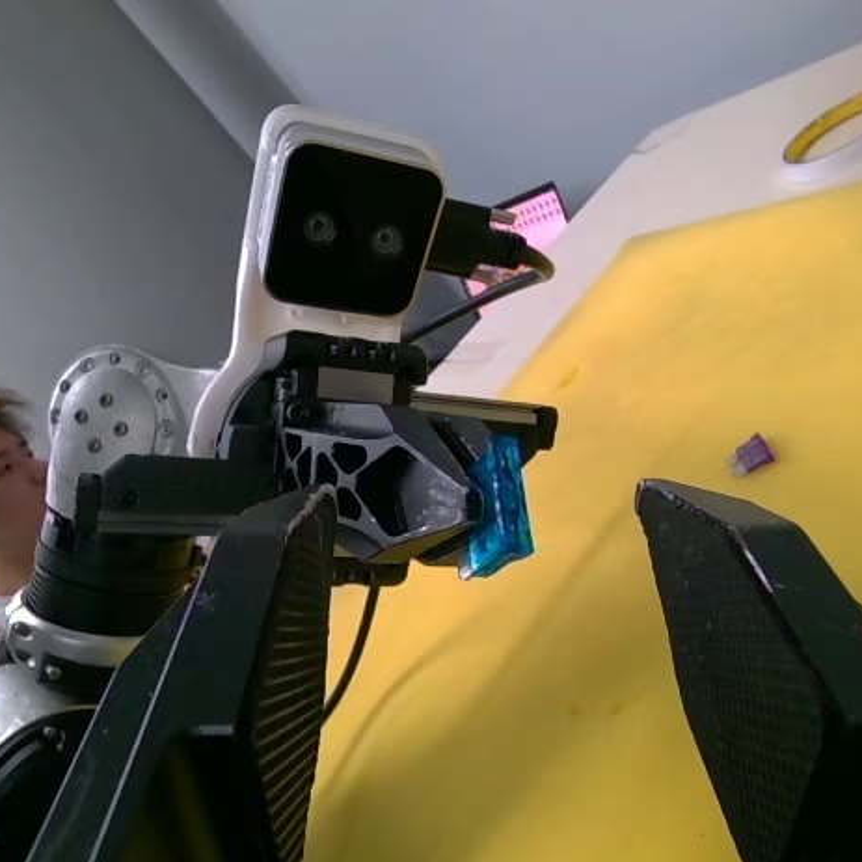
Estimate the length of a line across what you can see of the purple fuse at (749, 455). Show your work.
Physical size ~ 1.9 cm
Edge pixels: (730, 465), (770, 445)
Apparent size = sqrt((770 - 730)**2 + (465 - 445)**2) = 45 px
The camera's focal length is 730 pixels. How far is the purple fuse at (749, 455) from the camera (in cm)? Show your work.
Depth = focal length * physical size / apparent size = 730 * 1.9 / 45 = 30.8 cm
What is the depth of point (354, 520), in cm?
14.8
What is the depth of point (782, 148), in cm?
59.8
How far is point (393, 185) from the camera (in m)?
0.184
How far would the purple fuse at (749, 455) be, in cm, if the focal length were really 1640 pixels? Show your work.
Depth = focal length * physical size / apparent size = 1640 * 1.9 / 45 = 69.2 cm
